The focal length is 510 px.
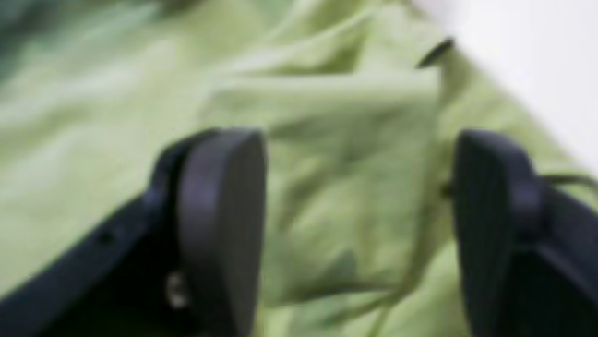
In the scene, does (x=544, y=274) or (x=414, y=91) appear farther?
(x=414, y=91)

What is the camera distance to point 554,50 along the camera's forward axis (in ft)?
0.663

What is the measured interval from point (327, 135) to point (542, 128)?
8.5cm

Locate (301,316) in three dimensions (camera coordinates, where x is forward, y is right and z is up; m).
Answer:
(0.195, 0.001, -0.057)

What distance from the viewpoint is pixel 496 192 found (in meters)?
0.081

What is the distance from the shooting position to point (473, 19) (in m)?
0.217

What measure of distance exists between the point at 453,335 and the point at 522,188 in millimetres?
122

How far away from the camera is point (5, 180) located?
0.269m

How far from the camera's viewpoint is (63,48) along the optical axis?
0.958 feet

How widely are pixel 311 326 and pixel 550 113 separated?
127mm

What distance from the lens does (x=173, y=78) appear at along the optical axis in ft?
0.855

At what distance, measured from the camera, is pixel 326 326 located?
192 mm

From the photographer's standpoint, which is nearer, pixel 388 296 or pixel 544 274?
pixel 544 274

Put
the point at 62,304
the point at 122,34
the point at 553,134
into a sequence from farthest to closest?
the point at 122,34, the point at 553,134, the point at 62,304

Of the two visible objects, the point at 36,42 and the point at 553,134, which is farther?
the point at 36,42

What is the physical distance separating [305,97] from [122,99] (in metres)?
0.110

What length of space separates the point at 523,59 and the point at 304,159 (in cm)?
10.0

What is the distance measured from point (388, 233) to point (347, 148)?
0.037m

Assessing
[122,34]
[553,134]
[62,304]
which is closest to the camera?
[62,304]

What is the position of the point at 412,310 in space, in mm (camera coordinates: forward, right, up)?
(188, 44, -55)

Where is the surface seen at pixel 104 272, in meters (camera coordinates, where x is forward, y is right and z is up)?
(0.072, -0.026, -0.015)

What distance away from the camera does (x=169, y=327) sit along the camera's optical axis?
8.8 centimetres

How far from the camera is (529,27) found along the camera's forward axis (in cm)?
20.9
